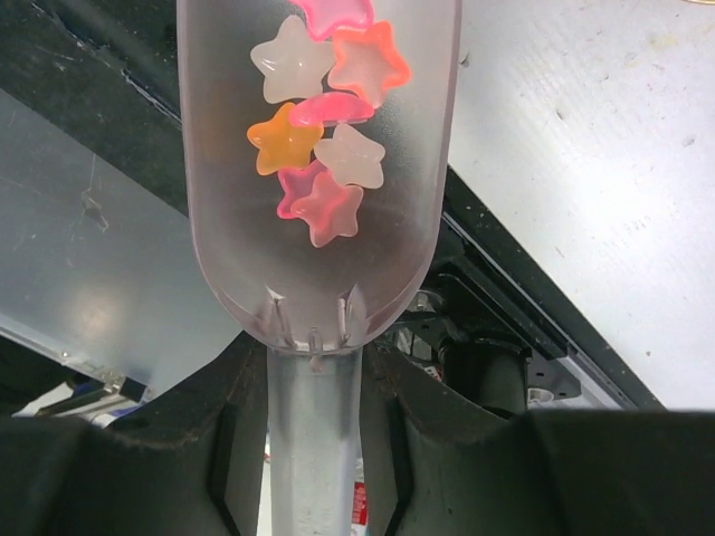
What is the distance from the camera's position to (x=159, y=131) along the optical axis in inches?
10.43

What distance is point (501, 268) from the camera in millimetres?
319

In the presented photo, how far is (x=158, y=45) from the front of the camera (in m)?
0.224

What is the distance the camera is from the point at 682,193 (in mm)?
245

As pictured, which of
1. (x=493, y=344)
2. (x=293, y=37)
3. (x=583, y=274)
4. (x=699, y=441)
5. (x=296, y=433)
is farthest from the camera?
(x=493, y=344)

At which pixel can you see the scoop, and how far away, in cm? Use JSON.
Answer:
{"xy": [316, 201], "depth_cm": 10.6}

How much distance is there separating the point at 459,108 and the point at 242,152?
0.152 meters

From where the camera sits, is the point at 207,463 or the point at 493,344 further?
the point at 493,344

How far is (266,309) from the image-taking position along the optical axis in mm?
111

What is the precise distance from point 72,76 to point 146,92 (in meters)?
0.042

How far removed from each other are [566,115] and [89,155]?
0.269 meters

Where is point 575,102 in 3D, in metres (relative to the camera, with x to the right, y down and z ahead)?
(0.094, -0.072, 0.216)

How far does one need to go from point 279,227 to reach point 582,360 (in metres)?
0.355

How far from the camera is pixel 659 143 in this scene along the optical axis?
8.87 inches

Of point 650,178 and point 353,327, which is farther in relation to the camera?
point 650,178

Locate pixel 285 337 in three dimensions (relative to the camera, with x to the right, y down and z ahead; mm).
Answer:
(-17, 16, 113)

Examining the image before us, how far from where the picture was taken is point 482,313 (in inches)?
13.95

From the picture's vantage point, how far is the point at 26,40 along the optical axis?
0.753ft
